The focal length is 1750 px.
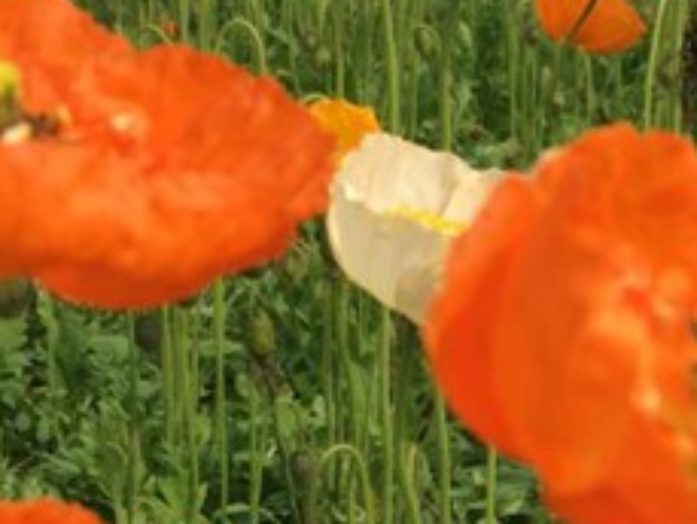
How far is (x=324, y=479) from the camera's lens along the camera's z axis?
80.5 inches

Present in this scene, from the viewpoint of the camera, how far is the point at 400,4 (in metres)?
2.70

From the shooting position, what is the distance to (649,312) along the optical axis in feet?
1.71

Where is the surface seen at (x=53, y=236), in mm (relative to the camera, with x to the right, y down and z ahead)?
(-84, -8, 515)

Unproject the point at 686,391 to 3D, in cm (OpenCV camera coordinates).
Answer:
(10, 4, 51)

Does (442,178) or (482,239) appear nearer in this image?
(482,239)

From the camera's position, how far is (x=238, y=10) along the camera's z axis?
4012mm

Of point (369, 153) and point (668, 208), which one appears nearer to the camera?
point (668, 208)

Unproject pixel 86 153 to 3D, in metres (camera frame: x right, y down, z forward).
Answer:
(-0.08, -0.03, 0.53)

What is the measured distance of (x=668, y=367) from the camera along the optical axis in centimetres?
50

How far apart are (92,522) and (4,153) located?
0.49 feet

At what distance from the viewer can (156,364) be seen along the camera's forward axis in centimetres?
244

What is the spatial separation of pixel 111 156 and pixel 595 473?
208 mm

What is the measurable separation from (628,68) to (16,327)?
1.91 m

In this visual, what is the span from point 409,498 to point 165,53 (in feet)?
1.73

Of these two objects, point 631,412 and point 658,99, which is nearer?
point 631,412

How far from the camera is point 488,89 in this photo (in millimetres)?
3696

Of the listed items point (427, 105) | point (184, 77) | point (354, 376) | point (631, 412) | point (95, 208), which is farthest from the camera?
point (427, 105)

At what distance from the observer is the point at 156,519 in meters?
1.96

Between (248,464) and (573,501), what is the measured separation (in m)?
1.82

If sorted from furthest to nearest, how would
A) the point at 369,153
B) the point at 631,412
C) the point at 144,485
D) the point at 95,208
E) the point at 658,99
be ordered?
the point at 658,99 > the point at 144,485 > the point at 369,153 > the point at 95,208 > the point at 631,412

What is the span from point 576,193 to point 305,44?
3.20 m

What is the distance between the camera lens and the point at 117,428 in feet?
6.85
